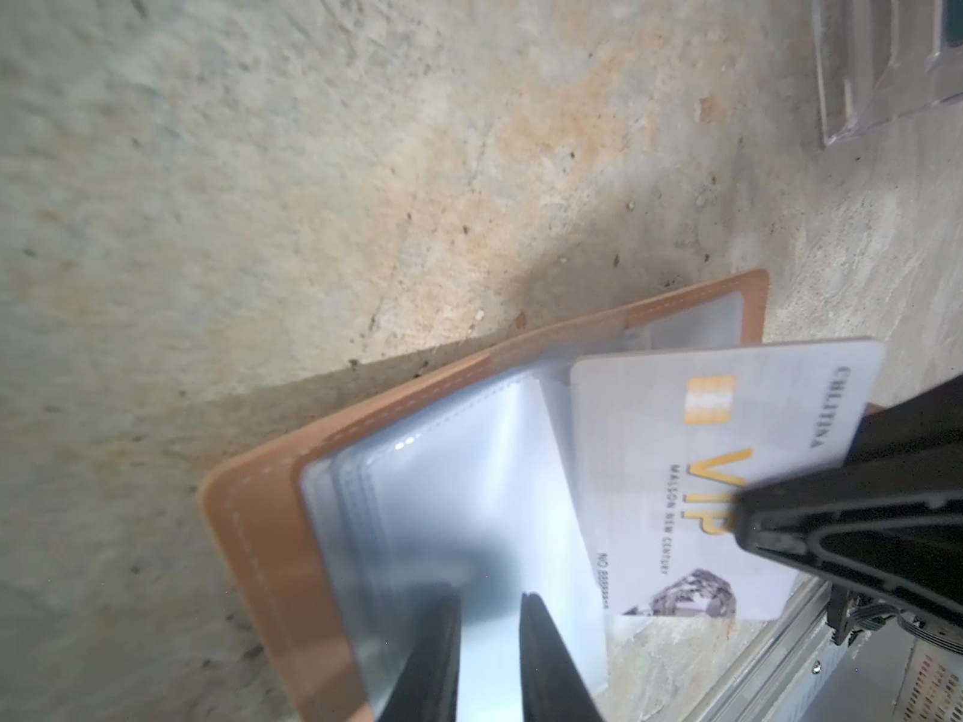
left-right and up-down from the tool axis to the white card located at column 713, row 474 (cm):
right: 6, up: 3
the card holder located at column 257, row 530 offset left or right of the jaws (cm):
left: 4
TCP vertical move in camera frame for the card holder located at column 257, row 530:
up
